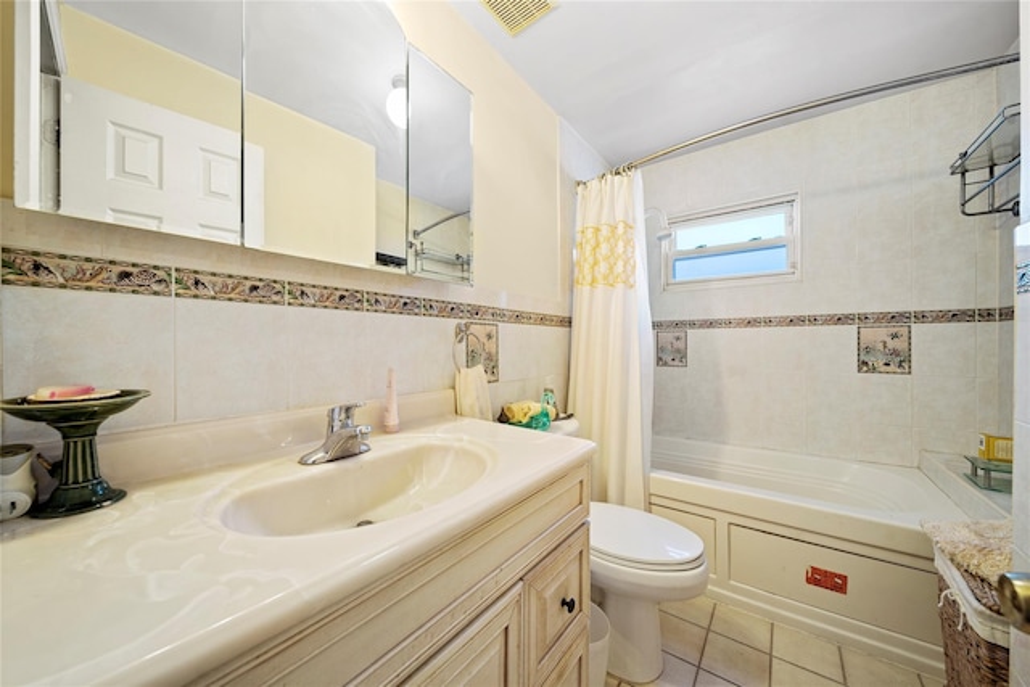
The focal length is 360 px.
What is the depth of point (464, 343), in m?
1.285
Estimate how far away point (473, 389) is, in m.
1.233
